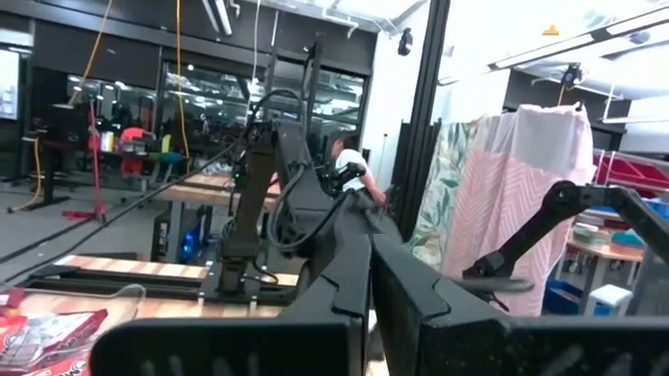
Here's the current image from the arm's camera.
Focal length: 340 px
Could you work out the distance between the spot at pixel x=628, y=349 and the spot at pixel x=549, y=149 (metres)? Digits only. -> 3.06
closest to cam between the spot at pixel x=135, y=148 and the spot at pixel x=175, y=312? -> spot at pixel x=175, y=312
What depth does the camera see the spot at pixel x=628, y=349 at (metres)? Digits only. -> 0.04
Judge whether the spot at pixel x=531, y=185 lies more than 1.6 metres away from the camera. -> yes
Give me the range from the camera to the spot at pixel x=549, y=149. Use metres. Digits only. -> 2.61
